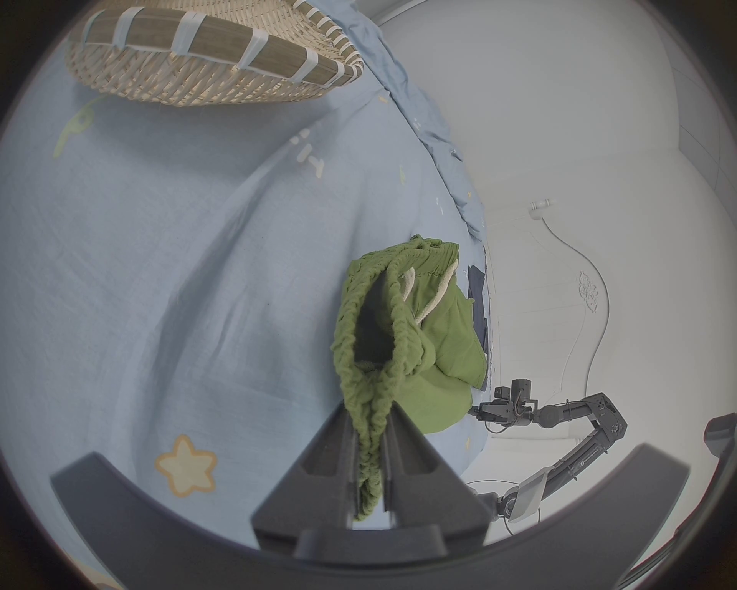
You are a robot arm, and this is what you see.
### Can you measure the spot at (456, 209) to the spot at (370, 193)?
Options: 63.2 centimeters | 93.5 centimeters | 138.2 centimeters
63.2 centimeters

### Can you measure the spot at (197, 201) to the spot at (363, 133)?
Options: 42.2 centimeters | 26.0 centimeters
26.0 centimeters

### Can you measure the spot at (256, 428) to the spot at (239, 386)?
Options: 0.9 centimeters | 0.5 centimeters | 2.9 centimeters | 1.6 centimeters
2.9 centimeters

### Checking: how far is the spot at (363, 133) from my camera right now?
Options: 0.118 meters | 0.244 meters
0.244 meters

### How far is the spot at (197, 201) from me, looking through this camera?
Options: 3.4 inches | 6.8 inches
3.4 inches

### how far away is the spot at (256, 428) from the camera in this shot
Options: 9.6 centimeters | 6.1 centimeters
9.6 centimeters

